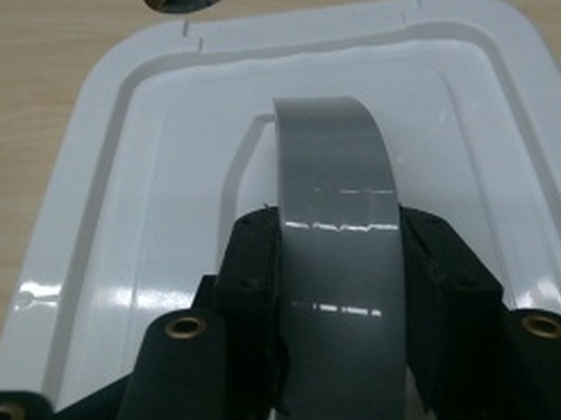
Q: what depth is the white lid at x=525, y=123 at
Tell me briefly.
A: About 16.2cm.
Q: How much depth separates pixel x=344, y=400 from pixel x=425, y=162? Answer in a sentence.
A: It's 8.2cm deeper.
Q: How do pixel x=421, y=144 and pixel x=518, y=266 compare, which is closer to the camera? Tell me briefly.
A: Going with pixel x=518, y=266.
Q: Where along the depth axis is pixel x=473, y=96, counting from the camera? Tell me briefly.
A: About 17.5cm.
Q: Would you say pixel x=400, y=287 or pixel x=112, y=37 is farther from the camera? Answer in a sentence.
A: My answer is pixel x=112, y=37.
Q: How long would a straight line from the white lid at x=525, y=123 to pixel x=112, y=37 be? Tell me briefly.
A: 17.9cm or so.
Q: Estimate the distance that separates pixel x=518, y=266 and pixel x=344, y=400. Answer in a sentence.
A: I get 8.5cm.
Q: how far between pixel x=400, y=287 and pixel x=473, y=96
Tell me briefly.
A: roughly 11.5cm
